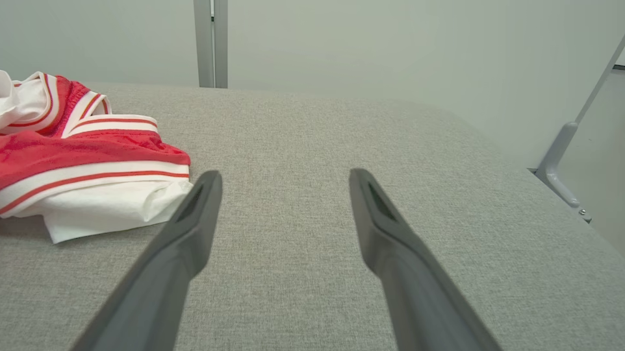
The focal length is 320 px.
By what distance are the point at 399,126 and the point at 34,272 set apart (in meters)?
0.406

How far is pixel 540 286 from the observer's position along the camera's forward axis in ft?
0.881

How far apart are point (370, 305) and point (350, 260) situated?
0.111ft

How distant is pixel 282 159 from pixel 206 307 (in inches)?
6.45

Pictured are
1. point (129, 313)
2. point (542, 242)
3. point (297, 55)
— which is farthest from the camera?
point (297, 55)

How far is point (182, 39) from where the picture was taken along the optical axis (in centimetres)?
65.0

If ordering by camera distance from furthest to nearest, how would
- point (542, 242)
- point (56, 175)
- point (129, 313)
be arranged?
point (542, 242) → point (56, 175) → point (129, 313)

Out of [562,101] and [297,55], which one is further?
[562,101]

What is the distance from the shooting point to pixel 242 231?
0.245 metres

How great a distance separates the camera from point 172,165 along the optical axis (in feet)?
0.815

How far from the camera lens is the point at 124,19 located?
23.60 inches

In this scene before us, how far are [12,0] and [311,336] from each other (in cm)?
81.2

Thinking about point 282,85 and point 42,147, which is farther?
point 282,85

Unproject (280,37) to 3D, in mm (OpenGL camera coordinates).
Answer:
(-69, 303, -682)

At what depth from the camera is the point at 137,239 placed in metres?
0.220

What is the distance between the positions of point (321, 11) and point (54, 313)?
670 millimetres

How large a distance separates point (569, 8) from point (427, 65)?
33.4 cm

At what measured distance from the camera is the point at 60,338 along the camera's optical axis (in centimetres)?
16.8

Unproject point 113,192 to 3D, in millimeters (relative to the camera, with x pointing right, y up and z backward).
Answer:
(-138, -12, -208)

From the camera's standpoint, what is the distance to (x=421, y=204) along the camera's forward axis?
0.313m

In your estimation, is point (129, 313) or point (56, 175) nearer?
point (129, 313)

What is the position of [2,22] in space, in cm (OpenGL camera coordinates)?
(-63.9, 31.6, -54.9)

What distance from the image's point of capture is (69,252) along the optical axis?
0.666 feet
